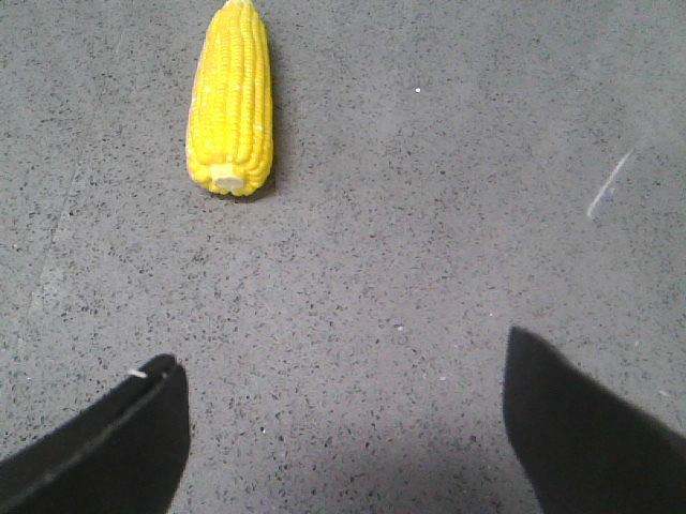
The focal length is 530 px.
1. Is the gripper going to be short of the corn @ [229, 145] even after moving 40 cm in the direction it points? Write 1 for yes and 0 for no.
0
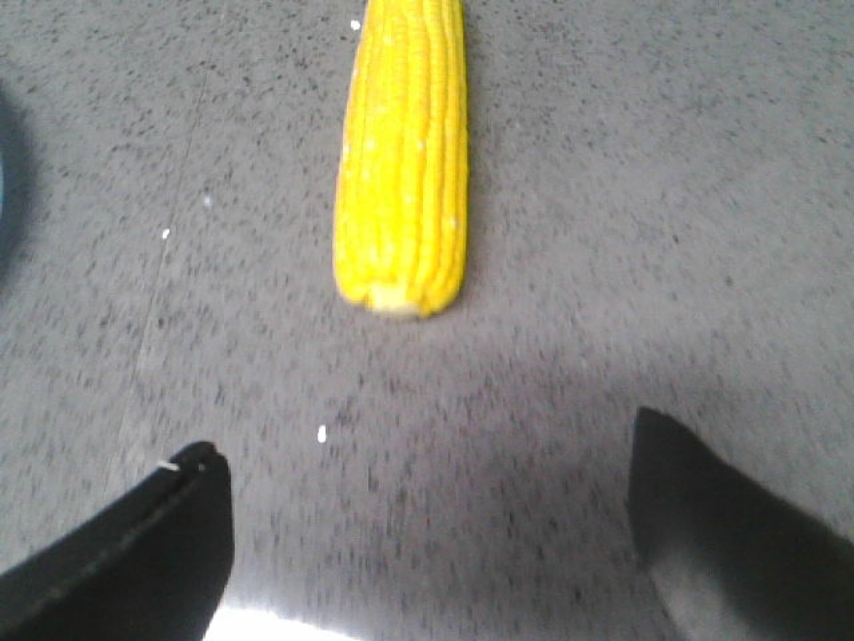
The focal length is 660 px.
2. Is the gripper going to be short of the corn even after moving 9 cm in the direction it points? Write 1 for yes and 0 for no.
1
